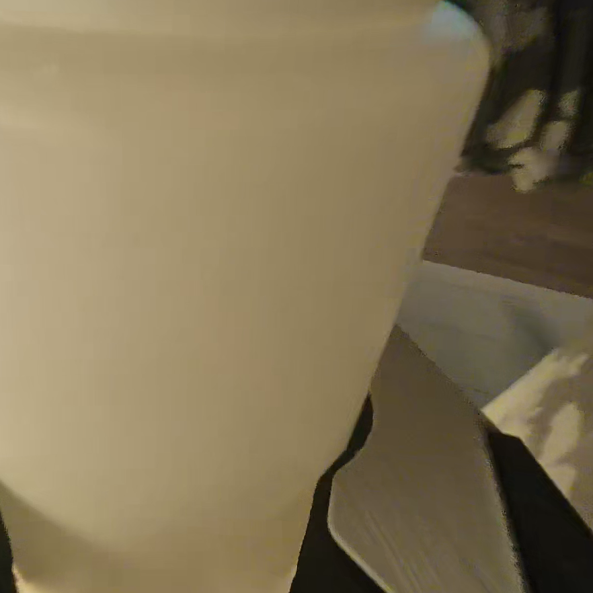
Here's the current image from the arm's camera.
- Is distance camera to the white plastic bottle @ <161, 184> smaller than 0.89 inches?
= no
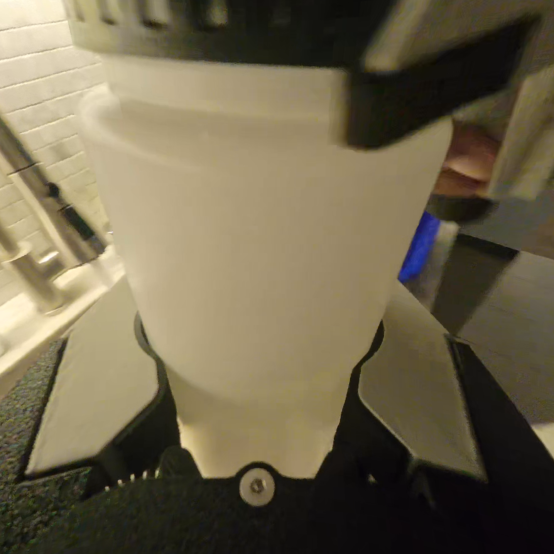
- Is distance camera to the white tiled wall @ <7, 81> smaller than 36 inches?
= yes
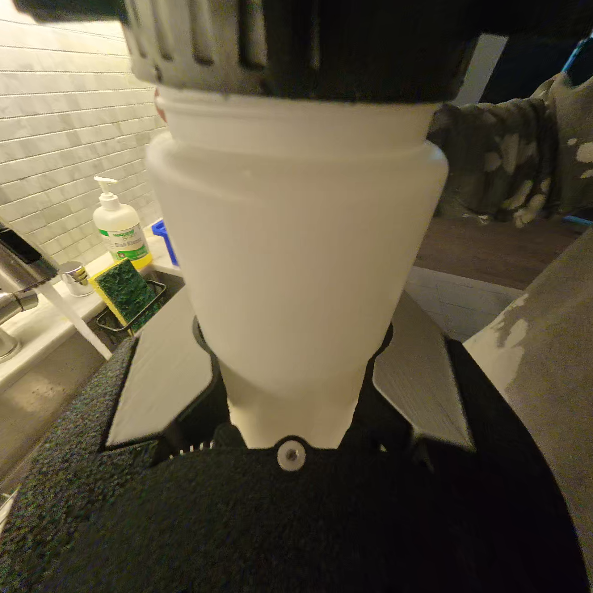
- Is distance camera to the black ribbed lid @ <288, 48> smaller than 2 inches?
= yes
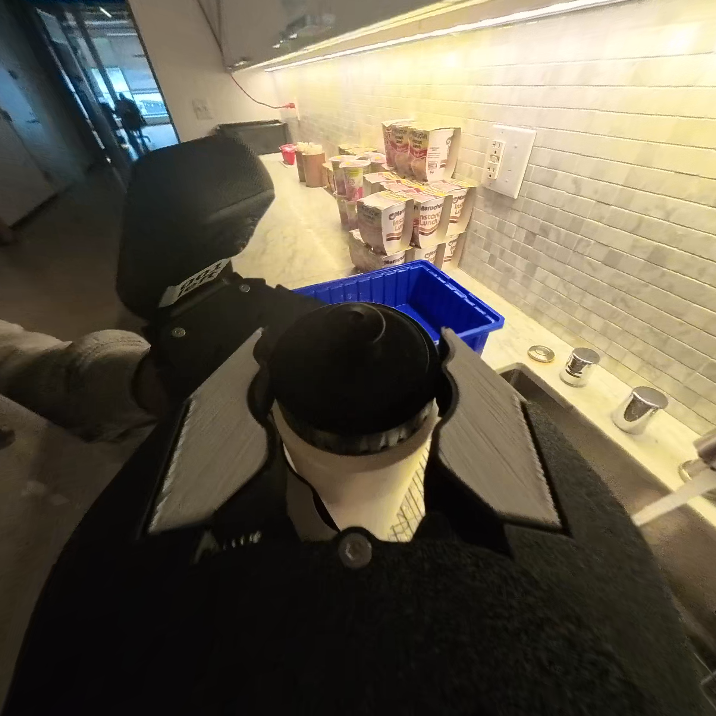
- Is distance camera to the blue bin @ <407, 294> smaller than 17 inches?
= no
